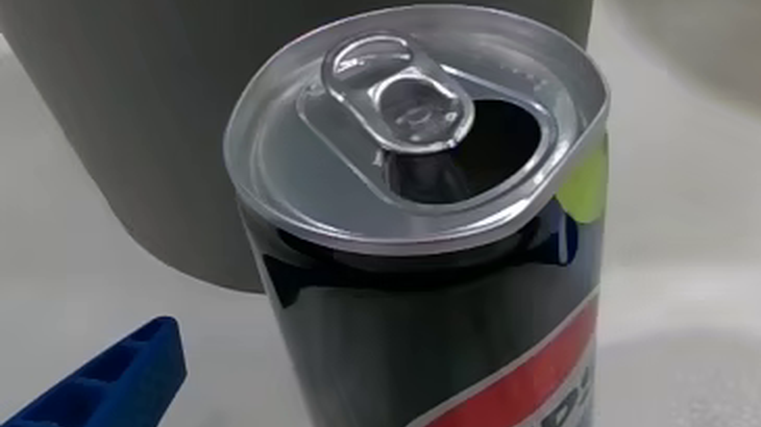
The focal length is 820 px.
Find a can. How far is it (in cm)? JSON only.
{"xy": [434, 309], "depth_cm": 10.1}
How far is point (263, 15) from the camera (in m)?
0.160
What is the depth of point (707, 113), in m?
0.273
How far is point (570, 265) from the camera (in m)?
0.110
